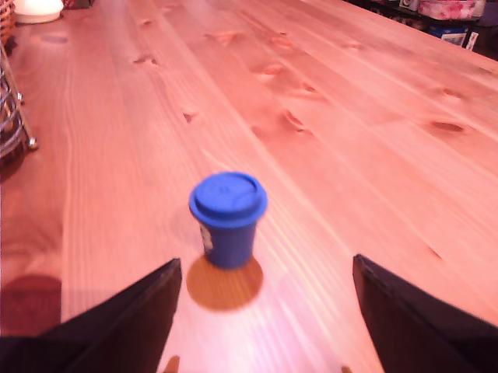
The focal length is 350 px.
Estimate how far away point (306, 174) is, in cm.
24.6
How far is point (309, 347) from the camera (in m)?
0.148
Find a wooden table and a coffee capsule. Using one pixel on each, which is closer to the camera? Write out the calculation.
Wooden table: at (350, 139), depth ≈ 28.5 cm
Coffee capsule: at (226, 219), depth ≈ 15.2 cm
Compare the depths: 15.2 < 28.5
Closer: coffee capsule
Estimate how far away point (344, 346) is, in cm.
14.9
